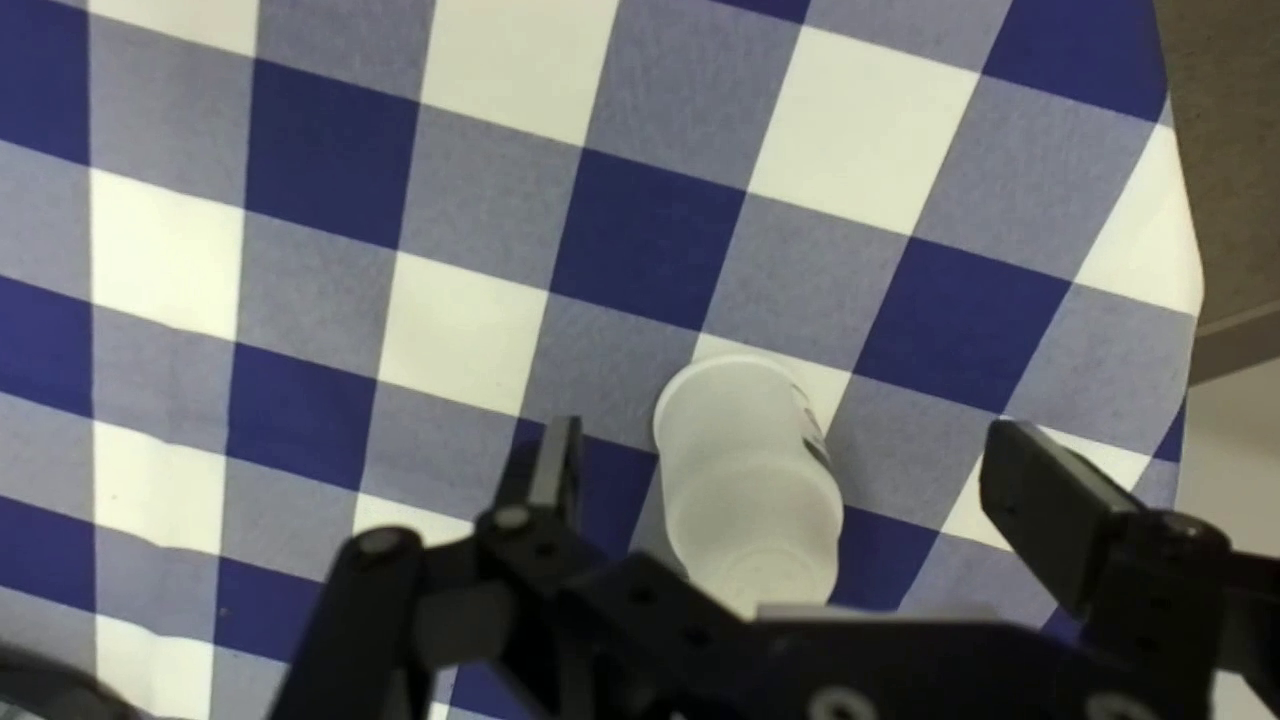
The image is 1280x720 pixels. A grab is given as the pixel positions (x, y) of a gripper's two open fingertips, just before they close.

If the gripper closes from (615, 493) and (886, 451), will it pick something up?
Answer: Yes

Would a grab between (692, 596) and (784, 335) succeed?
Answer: Yes

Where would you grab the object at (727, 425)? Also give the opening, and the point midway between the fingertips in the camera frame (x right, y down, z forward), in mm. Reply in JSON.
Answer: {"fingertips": [[629, 400], [879, 553]], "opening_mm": 72, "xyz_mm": [27, 28, 174]}

